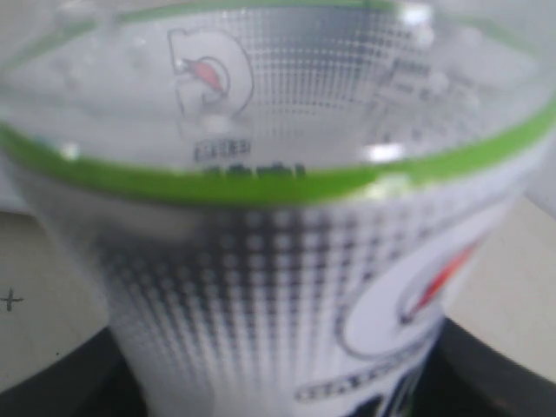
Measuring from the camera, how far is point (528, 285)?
30.7 cm

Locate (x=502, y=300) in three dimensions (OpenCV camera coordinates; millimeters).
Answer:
(150, 71, 288)

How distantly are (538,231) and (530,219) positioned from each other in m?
0.014

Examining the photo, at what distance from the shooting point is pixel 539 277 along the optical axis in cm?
31.7

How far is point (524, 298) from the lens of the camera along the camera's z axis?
29.5cm

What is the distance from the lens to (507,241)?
339 millimetres

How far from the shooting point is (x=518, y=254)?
33.0 cm

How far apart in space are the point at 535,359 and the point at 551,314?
0.160 feet

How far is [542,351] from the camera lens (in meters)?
0.263

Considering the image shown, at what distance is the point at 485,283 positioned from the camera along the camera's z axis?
294mm

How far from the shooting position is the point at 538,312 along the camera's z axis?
28.9cm

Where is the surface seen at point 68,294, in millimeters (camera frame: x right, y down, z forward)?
(-99, 48, 205)

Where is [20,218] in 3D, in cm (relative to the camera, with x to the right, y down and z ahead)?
(-13.3, 1.3, 22.5)

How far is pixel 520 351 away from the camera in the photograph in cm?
25.8
